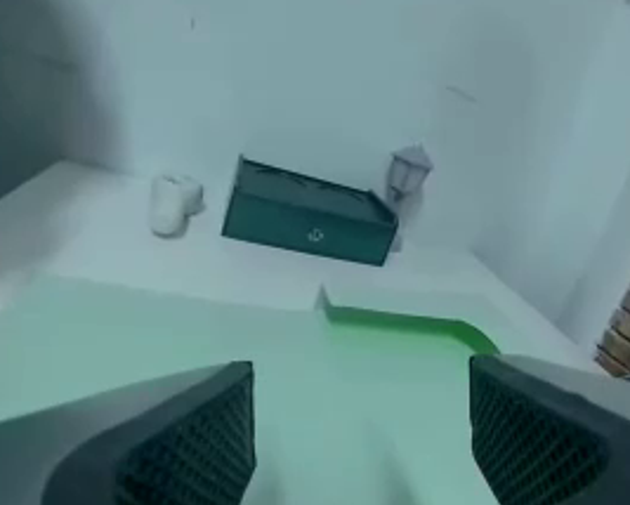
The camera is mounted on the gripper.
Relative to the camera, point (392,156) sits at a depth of 0.60 m.
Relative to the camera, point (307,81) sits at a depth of 0.52 m.
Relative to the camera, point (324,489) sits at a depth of 0.21 m.
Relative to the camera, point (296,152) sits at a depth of 0.57 m.
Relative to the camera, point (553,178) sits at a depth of 0.70 m.
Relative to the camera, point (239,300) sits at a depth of 0.36 m.
